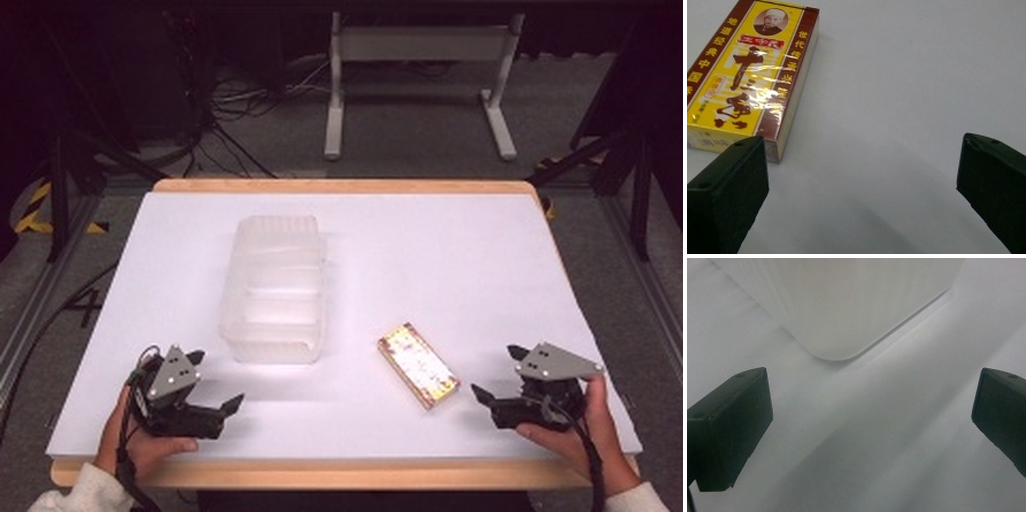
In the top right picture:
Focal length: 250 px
Comparing the box @ (741, 78) with pixel (959, 77), the object at greater depth is pixel (959, 77).
Straight-line distance, pixel (946, 58) to the box @ (741, 78): 16.9 cm.
Relative to the camera, pixel (865, 79) sits at a depth of 18.8 cm.
In camera coordinates, pixel (800, 139) has a depth of 14.9 cm.
Pixel (946, 58) lies at roughly 22.1 cm from the camera.
